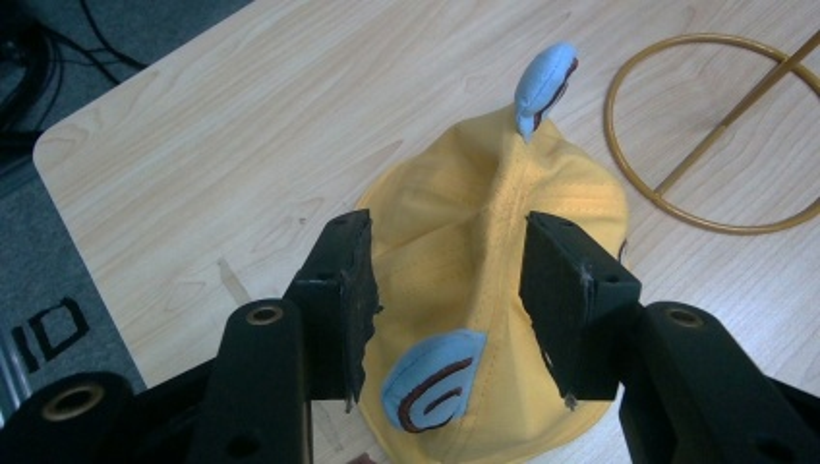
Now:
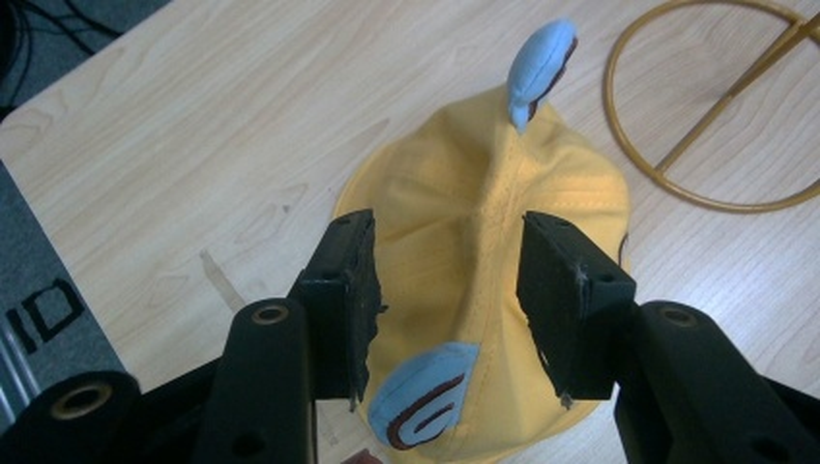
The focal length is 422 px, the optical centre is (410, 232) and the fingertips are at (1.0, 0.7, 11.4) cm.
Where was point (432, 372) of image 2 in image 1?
[442, 352]
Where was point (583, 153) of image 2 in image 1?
[584, 162]
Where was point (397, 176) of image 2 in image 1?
[410, 187]
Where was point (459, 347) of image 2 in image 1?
[468, 333]
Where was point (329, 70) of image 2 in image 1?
[348, 95]
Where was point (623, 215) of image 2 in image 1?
[622, 222]
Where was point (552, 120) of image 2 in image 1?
[555, 137]
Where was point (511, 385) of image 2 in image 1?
[516, 379]
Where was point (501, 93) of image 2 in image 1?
[509, 109]
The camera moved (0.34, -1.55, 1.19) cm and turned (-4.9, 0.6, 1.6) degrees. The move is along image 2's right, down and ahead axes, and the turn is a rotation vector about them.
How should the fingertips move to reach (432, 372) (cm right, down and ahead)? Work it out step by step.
In image 1: (442, 352)
Lens distortion: small
Without the rotation = (442, 352) rotated by (4.9, -0.6, -1.6) degrees = (440, 313)
Parallax in y = 313 − 372 = -59 px
Pixels from centre = 313 − 232 = 81 px
Depth = (focal length × move down − pixels from centre × move ahead) / parallax = (422 × (-1.55) − 81 × 1.19) / (-59) = (-654.1 − 96.39) / (-59) = -750.49 / (-59) = 12.7 cm
Right of the camera = (x − centre x) × depth / focal length = (432 − 410) × 12.7 / 422 = 0.7 cm
Down from the camera = (y − centre y) × depth / focal length = (372 − 232) × 12.7 / 422 = 4.2 cm
Offset = (right, down, depth) − fingertips = (0.7, 4.2, 12.7) − (1.0, 0.7, 11.4) = (-0.3, 3.5, 1.3) cm
Would the fingertips close on that exact spot? no
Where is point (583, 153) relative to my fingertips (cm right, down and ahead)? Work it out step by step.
In image 1: (584, 162)
Lens distortion: small
Without the rotation = (584, 162) rotated by (4.9, -0.6, -1.6) degrees = (579, 120)
Parallax in y = 120 − 153 = -33 px
Pixels from centre = 120 − 232 = -112 px
Depth = (focal length × move down − pixels from centre × move ahead) / parallax = (422 × (-1.55) − (-112) × 1.19) / (-33) = (-654.1 − (-133.28)) / (-33) = -520.82 / (-33) = 15.8 cm
Right of the camera = (x − centre x) × depth / focal length = (583 − 410) × 15.8 / 422 = 6.5 cm
Down from the camera = (y − centre y) × depth / focal length = (153 − 232) × 15.8 / 422 = -3.0 cm
Offset = (right, down, depth) − fingertips = (6.5, -3.0, 15.8) − (1.0, 0.7, 11.4) = (5.5, -3.7, 4.4) cm
Would the fingertips close on that exact spot? no
